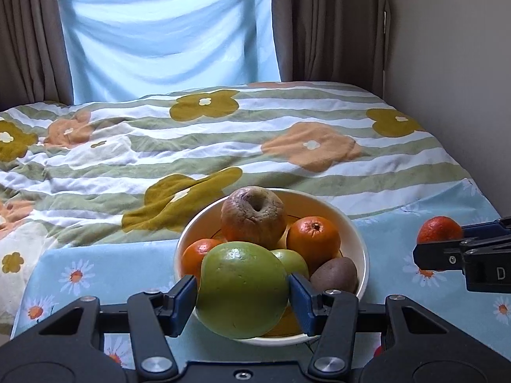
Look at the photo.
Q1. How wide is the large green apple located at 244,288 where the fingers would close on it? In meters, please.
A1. 0.042 meters

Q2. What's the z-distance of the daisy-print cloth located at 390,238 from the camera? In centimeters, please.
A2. 33.5 centimeters

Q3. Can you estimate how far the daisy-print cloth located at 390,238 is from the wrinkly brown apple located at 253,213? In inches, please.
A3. 7.3 inches

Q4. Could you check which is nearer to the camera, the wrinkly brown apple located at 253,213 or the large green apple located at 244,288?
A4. the large green apple

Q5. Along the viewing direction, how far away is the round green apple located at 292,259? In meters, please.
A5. 0.256 meters

